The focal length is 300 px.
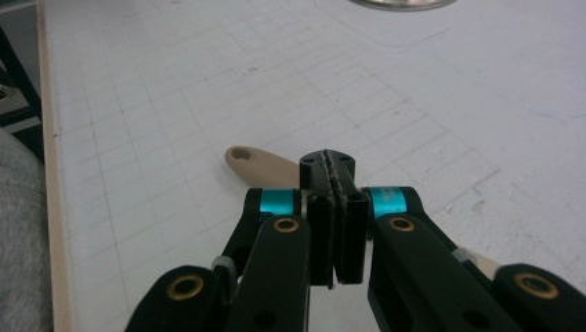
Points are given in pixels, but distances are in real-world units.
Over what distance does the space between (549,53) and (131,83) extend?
0.356m

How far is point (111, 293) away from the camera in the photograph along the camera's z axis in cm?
14.9

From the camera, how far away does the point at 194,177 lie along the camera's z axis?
19.1 cm

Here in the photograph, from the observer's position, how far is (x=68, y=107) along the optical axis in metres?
0.247

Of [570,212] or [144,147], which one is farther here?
[144,147]

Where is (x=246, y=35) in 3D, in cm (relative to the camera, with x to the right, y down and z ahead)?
(-4.6, -13.2, 30.1)

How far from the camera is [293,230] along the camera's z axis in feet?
0.216

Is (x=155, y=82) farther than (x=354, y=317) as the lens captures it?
Yes

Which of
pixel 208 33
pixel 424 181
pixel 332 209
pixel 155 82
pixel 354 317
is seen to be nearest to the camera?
pixel 332 209

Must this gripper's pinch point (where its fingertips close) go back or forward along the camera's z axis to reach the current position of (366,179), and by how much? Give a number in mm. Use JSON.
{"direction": "forward", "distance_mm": 69}

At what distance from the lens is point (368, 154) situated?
19.3 centimetres

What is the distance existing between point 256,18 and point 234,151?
0.660ft

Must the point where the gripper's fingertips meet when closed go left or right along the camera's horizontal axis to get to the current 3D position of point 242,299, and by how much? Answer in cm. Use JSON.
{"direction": "left", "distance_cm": 1.7}

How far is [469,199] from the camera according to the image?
0.551 feet

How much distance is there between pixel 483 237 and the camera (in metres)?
0.154

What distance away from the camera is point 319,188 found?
0.259 feet

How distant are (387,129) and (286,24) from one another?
0.176 m

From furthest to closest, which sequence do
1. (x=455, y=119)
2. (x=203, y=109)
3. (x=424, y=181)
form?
(x=203, y=109), (x=455, y=119), (x=424, y=181)

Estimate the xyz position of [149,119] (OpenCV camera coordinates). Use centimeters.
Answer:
(-10.9, -3.6, 23.0)

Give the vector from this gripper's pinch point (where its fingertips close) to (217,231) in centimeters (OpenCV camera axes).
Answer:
(-5.0, 2.8, 5.4)

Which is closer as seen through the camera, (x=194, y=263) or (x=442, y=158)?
(x=194, y=263)

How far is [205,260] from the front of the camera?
0.512ft

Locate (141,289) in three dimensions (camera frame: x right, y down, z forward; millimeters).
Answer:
(-75, 62, 149)

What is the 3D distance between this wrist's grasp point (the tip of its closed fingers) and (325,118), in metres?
0.114

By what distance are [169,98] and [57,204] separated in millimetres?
109

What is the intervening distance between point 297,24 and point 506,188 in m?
0.241

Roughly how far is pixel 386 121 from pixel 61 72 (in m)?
0.299
